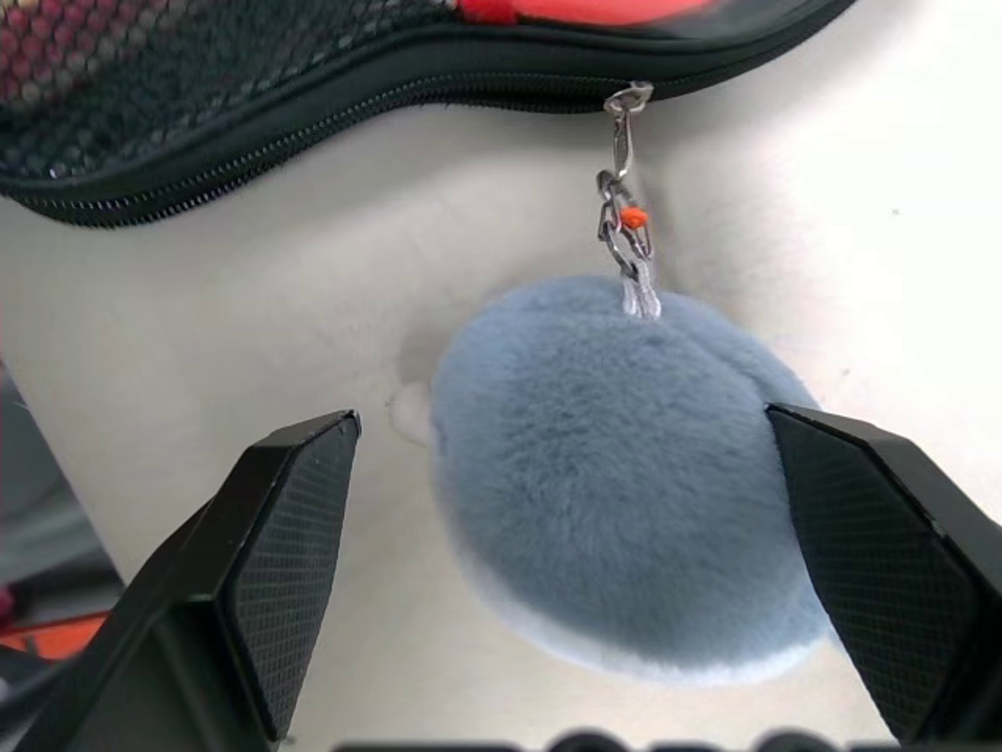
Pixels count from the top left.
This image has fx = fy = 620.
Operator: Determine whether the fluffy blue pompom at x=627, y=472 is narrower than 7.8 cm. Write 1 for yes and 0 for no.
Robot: 1
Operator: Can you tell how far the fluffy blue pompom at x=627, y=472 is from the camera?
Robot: Approximately 9.3 cm.
